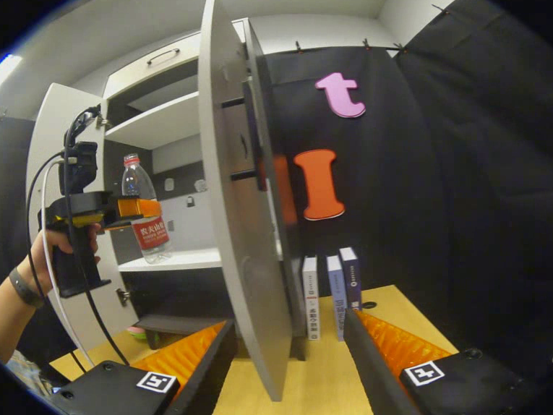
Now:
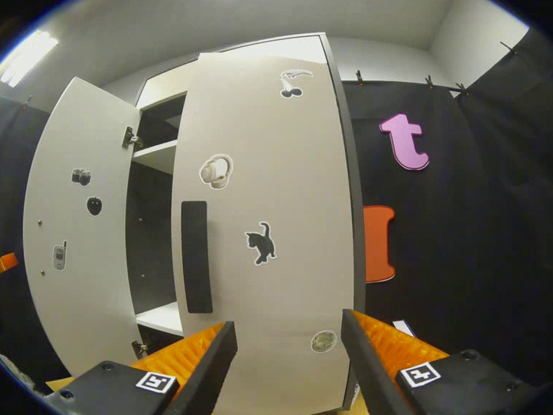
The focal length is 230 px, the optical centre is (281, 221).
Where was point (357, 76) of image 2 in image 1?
[296, 46]
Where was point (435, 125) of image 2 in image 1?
[371, 79]
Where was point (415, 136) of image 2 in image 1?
[350, 89]
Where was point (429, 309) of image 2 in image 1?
[381, 241]
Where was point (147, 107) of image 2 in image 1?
[111, 96]
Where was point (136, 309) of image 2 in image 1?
[118, 260]
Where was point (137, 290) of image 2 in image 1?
[118, 245]
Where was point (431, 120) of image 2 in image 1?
[368, 75]
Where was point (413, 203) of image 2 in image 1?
[353, 145]
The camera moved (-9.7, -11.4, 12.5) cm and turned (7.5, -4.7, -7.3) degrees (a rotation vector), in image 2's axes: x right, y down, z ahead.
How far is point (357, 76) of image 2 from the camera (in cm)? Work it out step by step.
In image 1: (296, 46)
Lens distortion: too large to triangulate
Depth by eye ≈ 90.7 cm
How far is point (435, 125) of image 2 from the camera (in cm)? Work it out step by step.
In image 1: (371, 79)
Lens distortion: too large to triangulate
Depth by eye ≈ 78.4 cm
